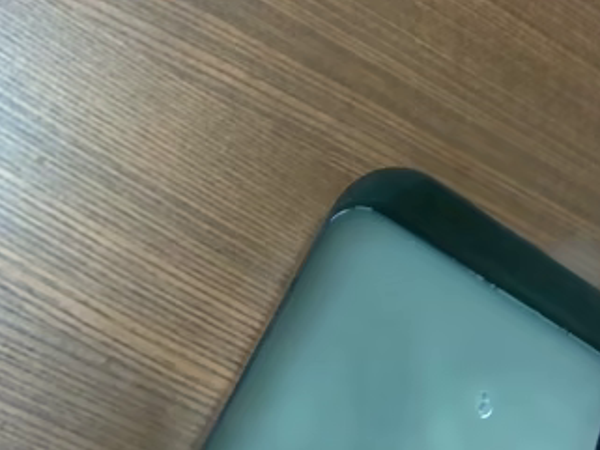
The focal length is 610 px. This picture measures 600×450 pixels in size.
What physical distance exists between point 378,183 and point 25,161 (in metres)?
0.123

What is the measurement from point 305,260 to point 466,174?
0.263ft

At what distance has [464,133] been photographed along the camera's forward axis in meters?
0.255

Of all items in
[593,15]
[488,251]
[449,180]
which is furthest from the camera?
[593,15]

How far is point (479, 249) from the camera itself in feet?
0.746

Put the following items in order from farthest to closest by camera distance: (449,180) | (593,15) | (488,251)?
1. (593,15)
2. (449,180)
3. (488,251)

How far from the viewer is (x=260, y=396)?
0.718ft

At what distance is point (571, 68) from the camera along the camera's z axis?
27.2cm

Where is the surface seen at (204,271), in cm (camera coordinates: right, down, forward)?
(-3.5, 1.7, 22.2)

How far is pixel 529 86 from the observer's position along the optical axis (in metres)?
0.265

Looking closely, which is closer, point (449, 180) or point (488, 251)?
point (488, 251)

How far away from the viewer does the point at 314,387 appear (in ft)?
0.736

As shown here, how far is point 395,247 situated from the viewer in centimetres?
23.7

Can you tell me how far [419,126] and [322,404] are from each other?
4.62 inches

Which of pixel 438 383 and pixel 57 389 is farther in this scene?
pixel 438 383

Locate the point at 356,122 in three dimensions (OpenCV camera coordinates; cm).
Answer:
(2.2, -4.1, 24.3)

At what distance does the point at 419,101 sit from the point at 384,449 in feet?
0.454

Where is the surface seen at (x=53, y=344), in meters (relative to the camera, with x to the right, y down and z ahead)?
(-0.084, 0.041, 0.206)

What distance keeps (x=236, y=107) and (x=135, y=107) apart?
3.7 cm

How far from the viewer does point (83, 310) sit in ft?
0.689

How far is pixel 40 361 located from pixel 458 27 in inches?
8.31

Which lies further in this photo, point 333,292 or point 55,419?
point 333,292

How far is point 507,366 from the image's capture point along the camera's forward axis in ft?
0.803
